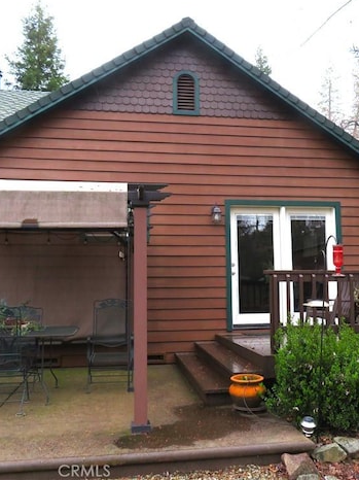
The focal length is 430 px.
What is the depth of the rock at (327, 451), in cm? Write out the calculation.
Edges: (313, 457), (344, 451)
Real size ≈ 24.2 cm
Size in the image = √((344 - 313)² + (457 - 451)²) = 32 px
Distance = focal length × real size / size in the image = 430 × 24.2 / 32 = 325.2 cm
